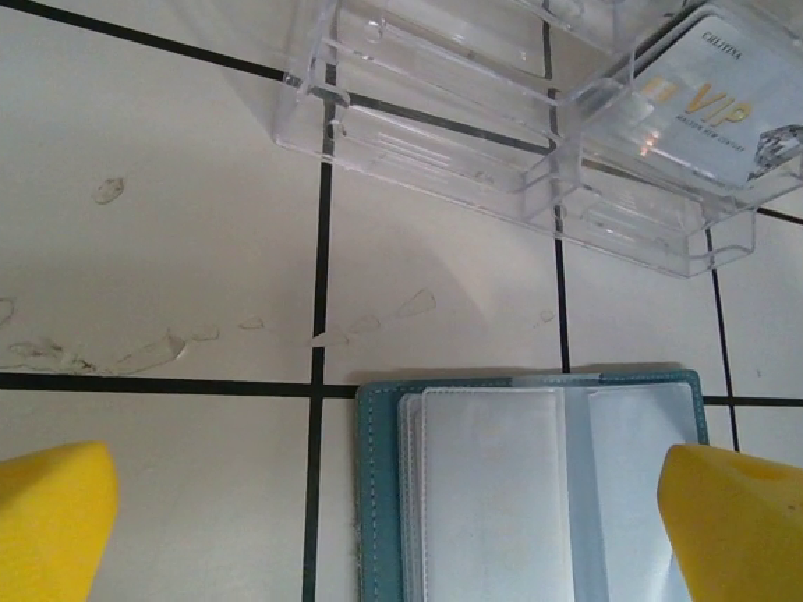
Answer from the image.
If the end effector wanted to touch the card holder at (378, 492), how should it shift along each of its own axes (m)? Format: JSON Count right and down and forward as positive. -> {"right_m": -0.002, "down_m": 0.058, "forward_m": 0.047}
